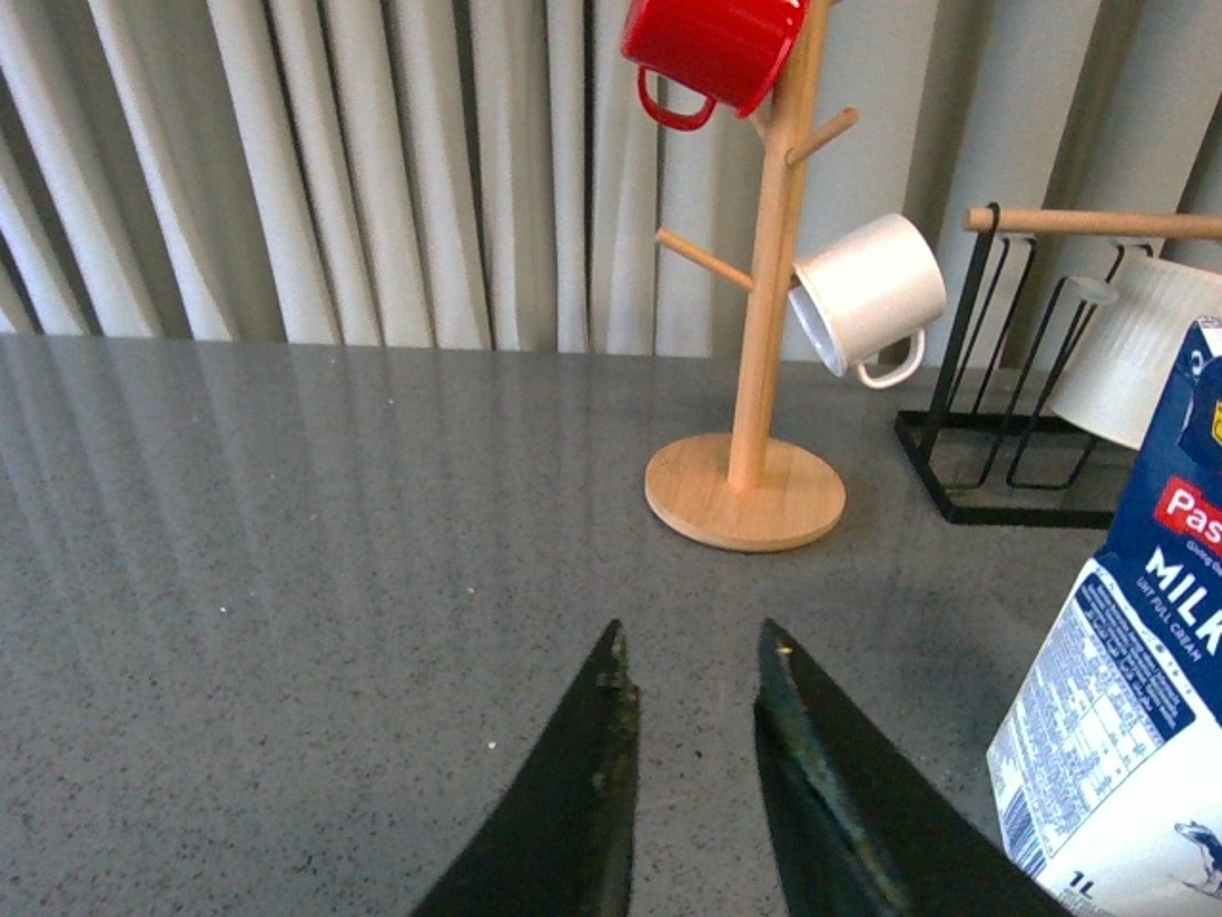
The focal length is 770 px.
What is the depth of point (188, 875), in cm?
27.1
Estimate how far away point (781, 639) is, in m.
0.100
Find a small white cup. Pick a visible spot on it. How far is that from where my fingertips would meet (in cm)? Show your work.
Where the fingertips would meet: pixel (677, 631), depth ≈ 10.2 cm
Small white cup: pixel (871, 291), depth ≈ 40.5 cm
Forward = object depth - fingertip depth = 40.5 - 10.2 = 30.3 cm
Right of the fingertips ≈ 13.0 cm
Down from the fingertips ≈ -11.7 cm
Distance = √(forward² + right² + down²) = √(30.3² + 13.0² + (-11.7)²) = 35.0 cm
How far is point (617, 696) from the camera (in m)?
0.081
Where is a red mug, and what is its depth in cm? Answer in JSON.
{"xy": [711, 48], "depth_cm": 33.4}
